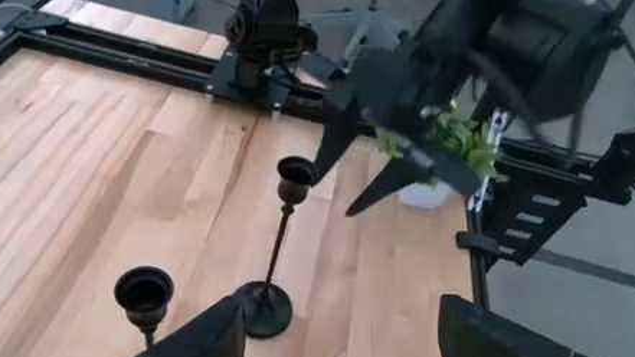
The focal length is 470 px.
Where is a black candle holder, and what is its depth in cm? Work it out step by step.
Location: (144, 290)
Edge pixels: (114, 291), (165, 313)
Size in pixels = √((165 − 114)² + (313 − 291)²) = 56 px
Real size ≈ 3.2 cm
Distance = focal length × real size ÷ size in pixels = 470 × 3.2 ÷ 56 = 26.9 cm
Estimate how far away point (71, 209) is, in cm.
55.0
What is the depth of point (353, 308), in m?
0.534
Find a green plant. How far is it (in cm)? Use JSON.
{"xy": [458, 134], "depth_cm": 56.2}
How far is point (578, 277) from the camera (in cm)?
191.2
